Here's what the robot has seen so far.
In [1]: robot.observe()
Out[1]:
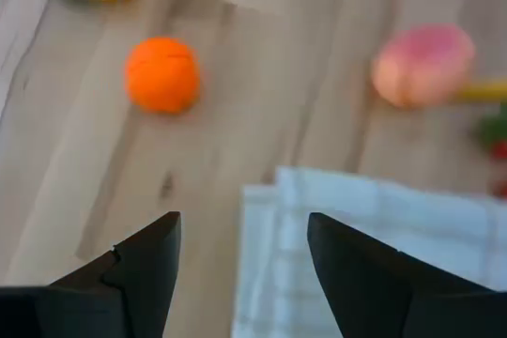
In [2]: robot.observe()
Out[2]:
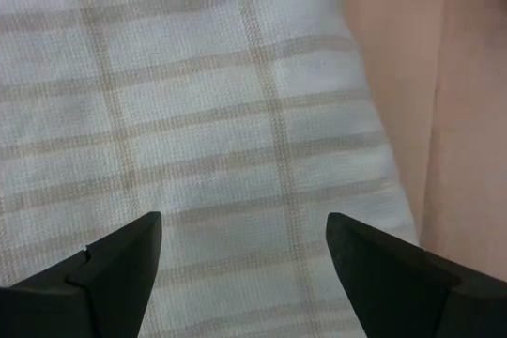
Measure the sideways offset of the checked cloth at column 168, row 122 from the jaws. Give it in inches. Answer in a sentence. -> It comes to 1 inch to the left.
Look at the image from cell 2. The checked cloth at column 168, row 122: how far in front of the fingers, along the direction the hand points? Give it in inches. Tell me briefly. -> The checked cloth at column 168, row 122: 1 inch.
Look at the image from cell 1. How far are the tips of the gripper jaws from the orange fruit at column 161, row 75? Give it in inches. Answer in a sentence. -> It measures 5 inches.
